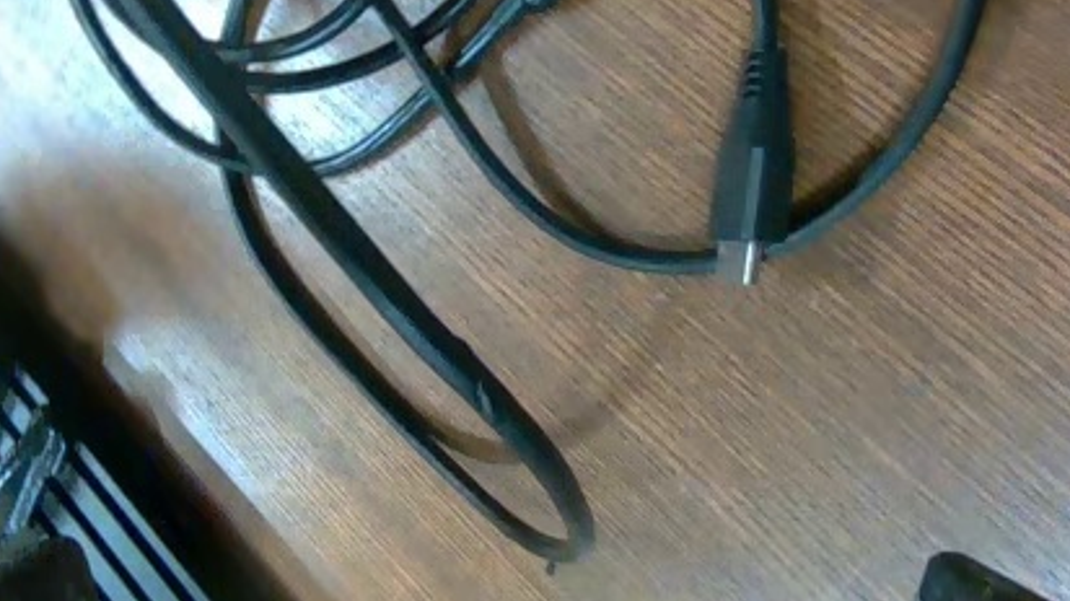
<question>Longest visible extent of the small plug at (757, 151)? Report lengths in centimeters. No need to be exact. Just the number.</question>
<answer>5</answer>
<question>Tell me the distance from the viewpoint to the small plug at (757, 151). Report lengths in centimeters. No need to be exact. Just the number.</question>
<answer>18</answer>
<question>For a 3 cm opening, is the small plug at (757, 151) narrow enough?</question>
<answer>Yes.</answer>
